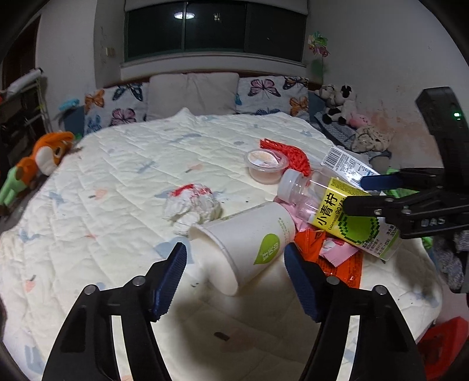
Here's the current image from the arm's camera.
**Determine the 3D coordinates of the paper cup in the camera frame, defined as x forward, y left, z up, and express them in cm.**
(12.1, 0.0, -3.3)

**Give the 3D coordinates of the orange wrapper relative to the camera origin, in cm, with the axis convention x forward, y left, z up.**
(15.7, -7.2, -3.8)

